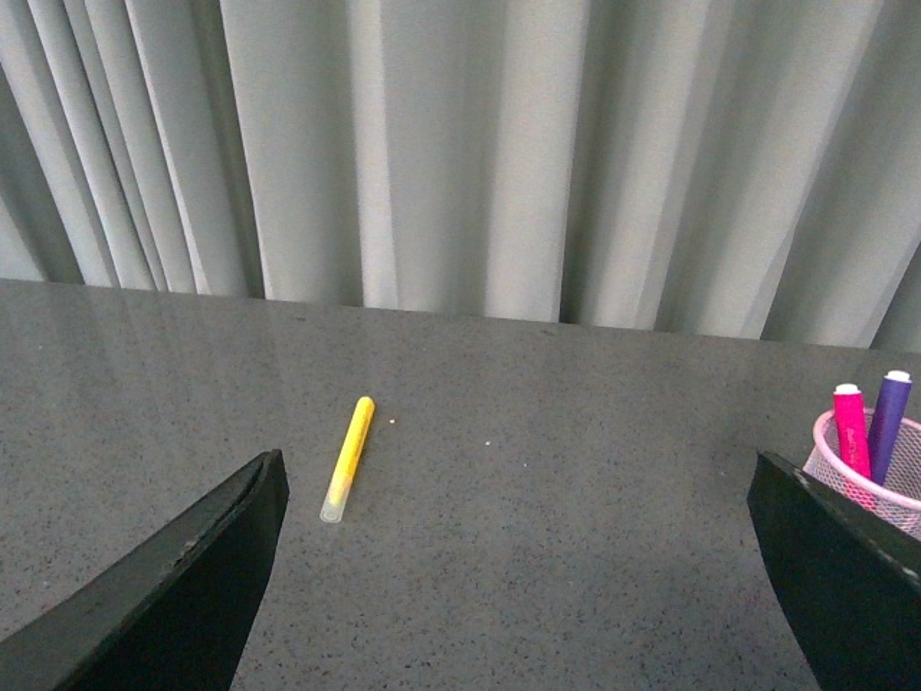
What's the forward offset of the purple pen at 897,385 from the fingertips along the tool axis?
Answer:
Around 23.2 centimeters to go.
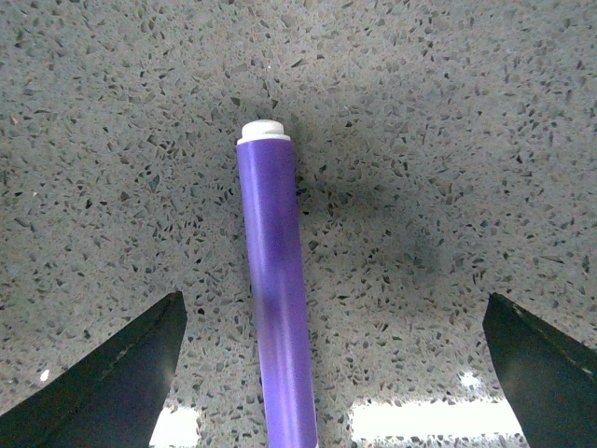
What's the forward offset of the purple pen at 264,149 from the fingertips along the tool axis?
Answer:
Around 2.1 centimeters to go.
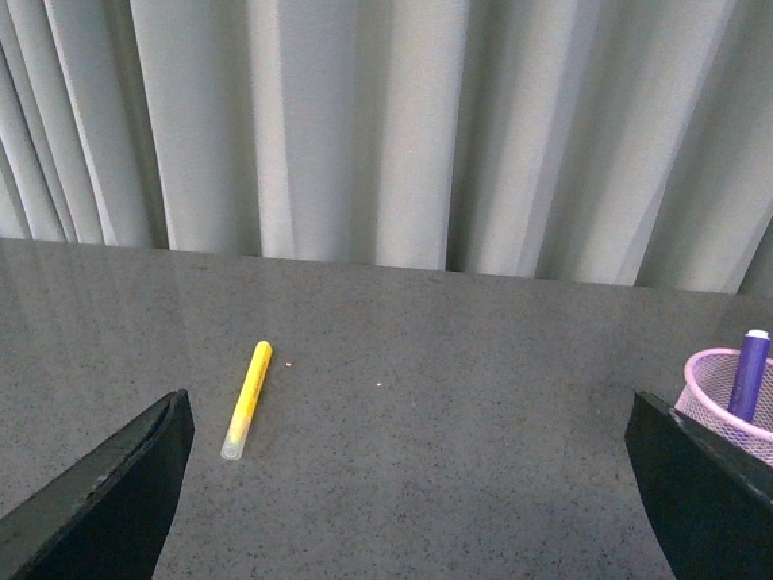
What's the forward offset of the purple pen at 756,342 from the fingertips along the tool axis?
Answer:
Around 22.8 centimeters to go.
